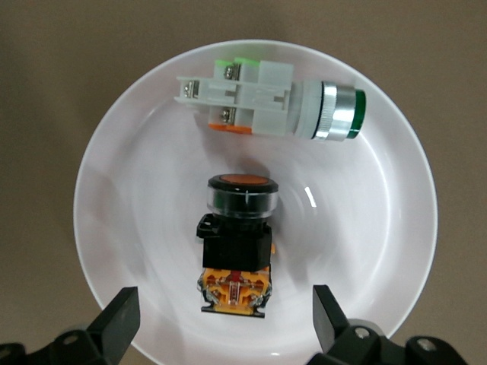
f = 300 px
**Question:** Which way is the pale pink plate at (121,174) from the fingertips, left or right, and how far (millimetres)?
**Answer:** 57 left

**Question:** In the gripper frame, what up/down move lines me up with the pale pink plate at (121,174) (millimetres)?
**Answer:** 65 up

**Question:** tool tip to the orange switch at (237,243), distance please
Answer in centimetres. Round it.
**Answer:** 4

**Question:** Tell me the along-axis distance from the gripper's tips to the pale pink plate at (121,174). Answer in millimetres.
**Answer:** 6

